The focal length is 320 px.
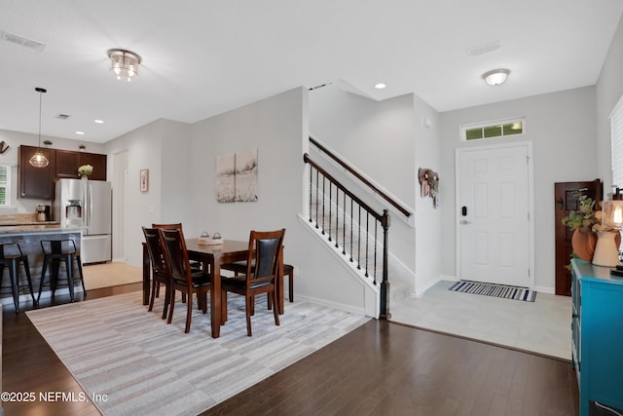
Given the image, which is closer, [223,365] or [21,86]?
[223,365]

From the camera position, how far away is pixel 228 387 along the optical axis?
2146mm

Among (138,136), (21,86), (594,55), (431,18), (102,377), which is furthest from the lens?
(138,136)

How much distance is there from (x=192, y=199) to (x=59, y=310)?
274 centimetres

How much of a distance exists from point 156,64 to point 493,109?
15.5 feet

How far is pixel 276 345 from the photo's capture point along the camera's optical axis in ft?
9.18

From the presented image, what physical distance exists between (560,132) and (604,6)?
2.24 m

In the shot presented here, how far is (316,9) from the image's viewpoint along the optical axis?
264 centimetres

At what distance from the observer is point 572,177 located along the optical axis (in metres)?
4.39

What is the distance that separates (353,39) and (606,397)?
3216 millimetres

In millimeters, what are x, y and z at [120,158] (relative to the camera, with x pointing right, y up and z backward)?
(-4403, 1143, -7457)

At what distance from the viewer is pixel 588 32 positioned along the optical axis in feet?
9.82

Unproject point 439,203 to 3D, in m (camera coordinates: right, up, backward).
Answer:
(2.13, 0.08, -5.38)

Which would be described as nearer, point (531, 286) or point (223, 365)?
point (223, 365)

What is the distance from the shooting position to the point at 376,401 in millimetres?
1998

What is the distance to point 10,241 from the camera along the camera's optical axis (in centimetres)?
405

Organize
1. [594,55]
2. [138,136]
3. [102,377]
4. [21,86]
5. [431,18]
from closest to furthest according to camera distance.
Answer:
[102,377], [431,18], [594,55], [21,86], [138,136]

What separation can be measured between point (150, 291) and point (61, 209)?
380cm

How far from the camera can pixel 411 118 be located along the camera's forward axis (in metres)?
4.54

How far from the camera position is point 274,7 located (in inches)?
103

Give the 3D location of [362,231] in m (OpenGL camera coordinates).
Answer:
(0.80, -0.36, -5.06)

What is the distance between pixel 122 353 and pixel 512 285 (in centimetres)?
506

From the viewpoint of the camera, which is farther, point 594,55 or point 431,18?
point 594,55
